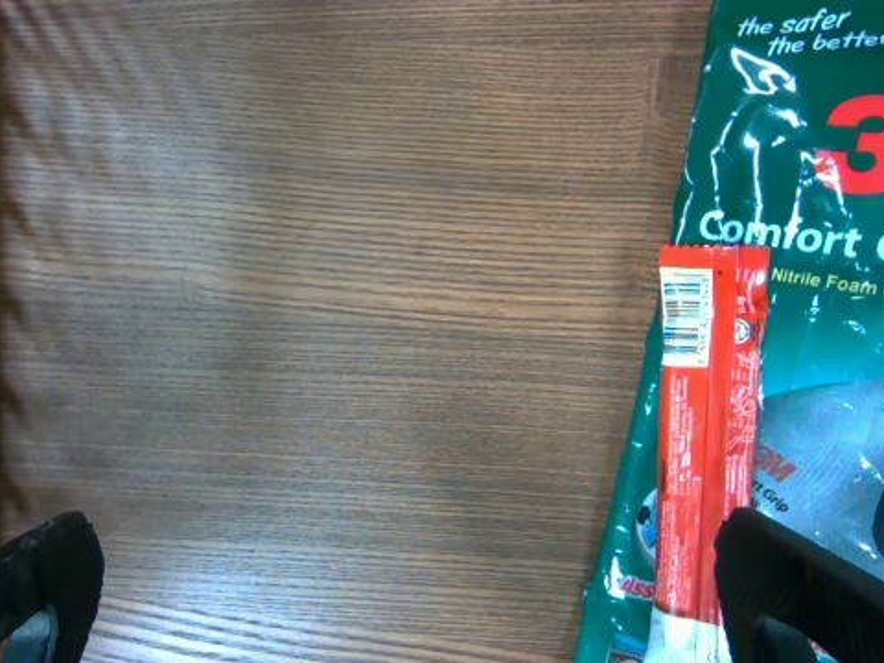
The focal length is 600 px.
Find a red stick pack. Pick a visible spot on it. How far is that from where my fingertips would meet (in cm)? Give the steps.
Where the fingertips would meet: at (406, 545), depth ~ 9.5 cm
Red stick pack: at (711, 275), depth ~ 19.1 cm
Forward = object depth - fingertip depth = 19.1 - 9.5 = 9.6 cm
Right of the fingertips ~ 9.7 cm
Down from the fingertips ~ -5.2 cm
Distance = sqrt(forward**2 + right**2 + down**2) = sqrt(9.6**2 + 9.7**2 + (-5.2)**2) = 14.6 cm
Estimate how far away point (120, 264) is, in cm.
22.8
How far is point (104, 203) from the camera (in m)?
0.227
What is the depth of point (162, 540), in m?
0.234
